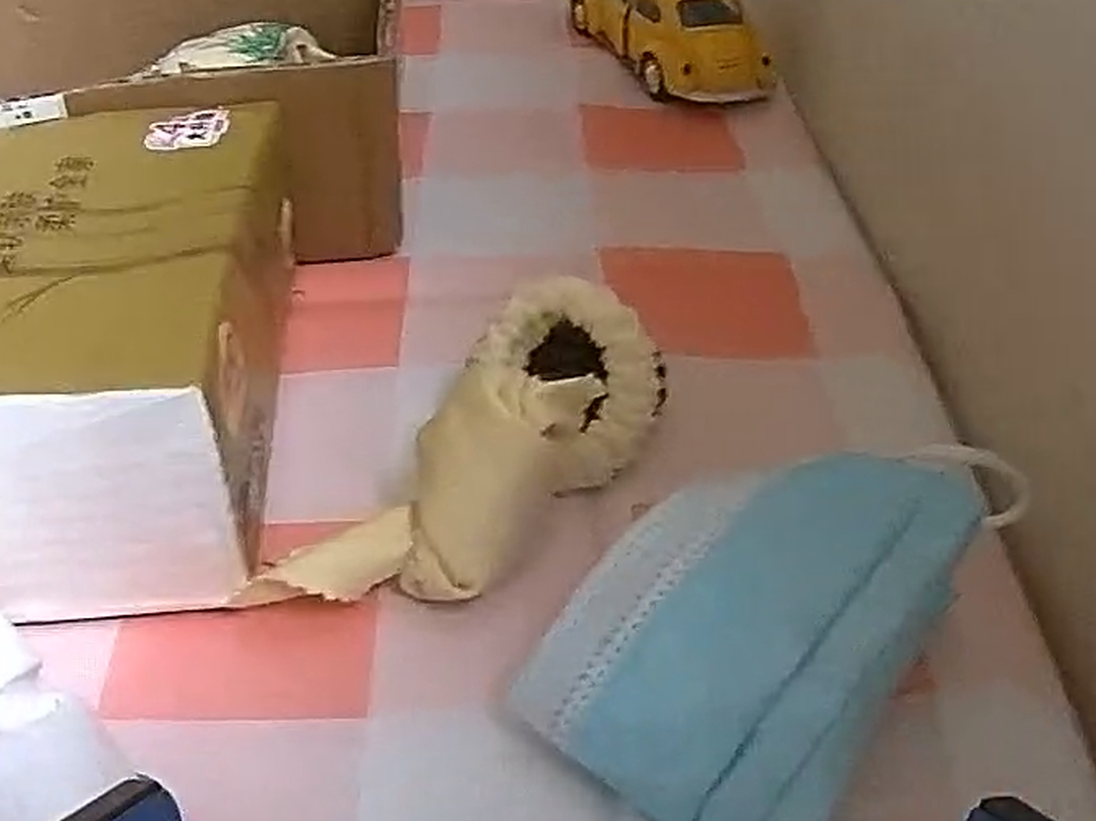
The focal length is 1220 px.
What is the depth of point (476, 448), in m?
0.236
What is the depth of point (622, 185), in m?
0.390
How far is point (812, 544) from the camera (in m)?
0.212
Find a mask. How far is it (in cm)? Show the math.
Pixel: (729, 656)
Edge pixels: (644, 517), (895, 686)
Size in pixels = sqrt((895 - 644)^2 + (686 - 517)^2) = 303 px
Actual size: about 5.4 cm
Distance = focal length * actual size / size in pixels = 1220 * 5.4 / 303 = 21.7 cm
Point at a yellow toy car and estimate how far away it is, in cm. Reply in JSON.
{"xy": [666, 18], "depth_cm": 43.3}
